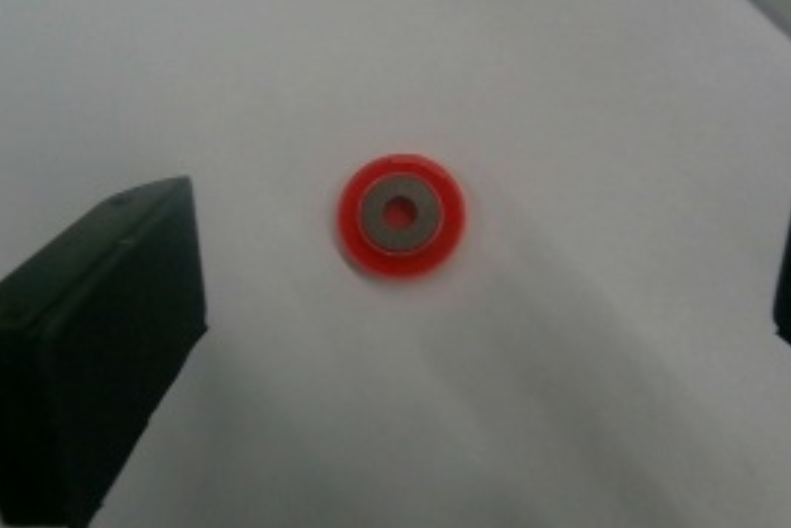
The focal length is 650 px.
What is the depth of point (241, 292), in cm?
14.9
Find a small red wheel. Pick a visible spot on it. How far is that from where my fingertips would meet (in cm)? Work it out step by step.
Where the fingertips would meet: pixel (476, 215), depth ≈ 11.2 cm
Small red wheel: pixel (401, 206), depth ≈ 14.9 cm
Forward = object depth − fingertip depth = 14.9 − 11.2 = 3.7 cm
Right of the fingertips ≈ -1.4 cm
Down from the fingertips ≈ 0.0 cm
Straight-line distance = √(forward² + right² + down²) = √(3.7² + (-1.4)² + 0.0²) = 4.0 cm
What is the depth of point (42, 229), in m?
0.154
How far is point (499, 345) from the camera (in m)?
0.144
